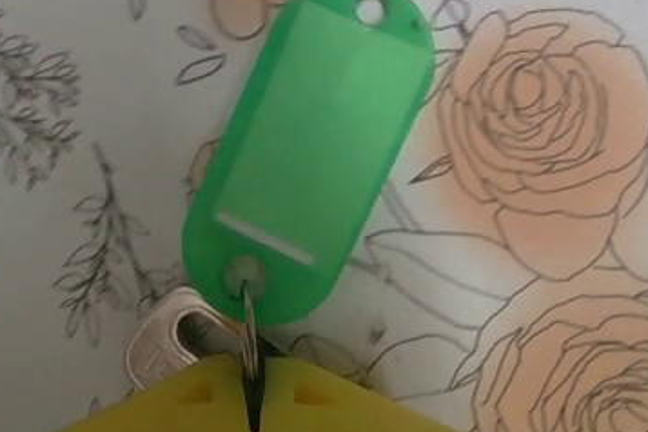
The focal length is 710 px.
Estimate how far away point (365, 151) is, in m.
0.092
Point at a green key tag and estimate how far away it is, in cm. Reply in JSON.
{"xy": [313, 144], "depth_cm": 9.4}
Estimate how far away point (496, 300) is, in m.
0.093
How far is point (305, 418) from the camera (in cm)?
7.3
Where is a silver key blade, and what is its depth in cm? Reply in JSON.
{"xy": [173, 338], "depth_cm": 10.4}
